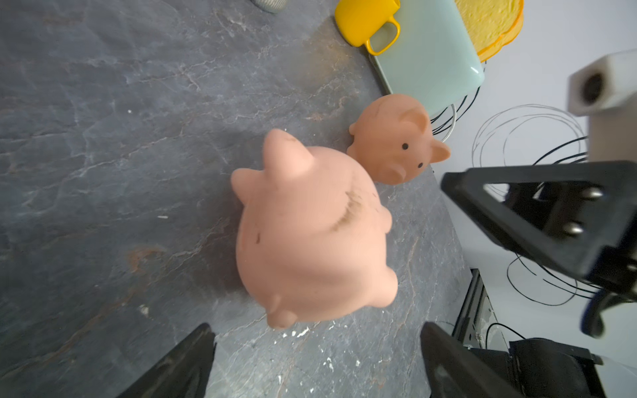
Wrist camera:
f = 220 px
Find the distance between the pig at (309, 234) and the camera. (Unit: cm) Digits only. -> 11.1
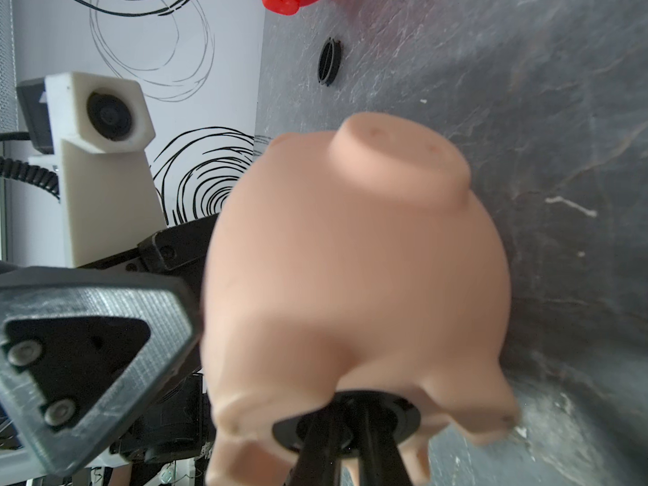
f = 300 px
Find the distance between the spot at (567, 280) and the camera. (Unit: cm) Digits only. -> 8.8
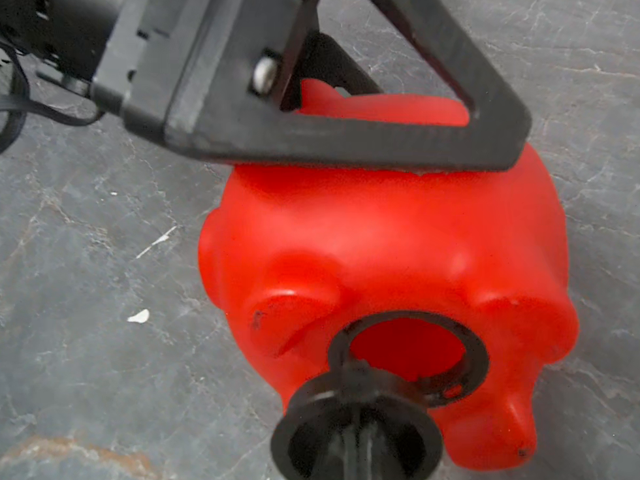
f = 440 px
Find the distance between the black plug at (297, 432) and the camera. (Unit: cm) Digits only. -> 9.3
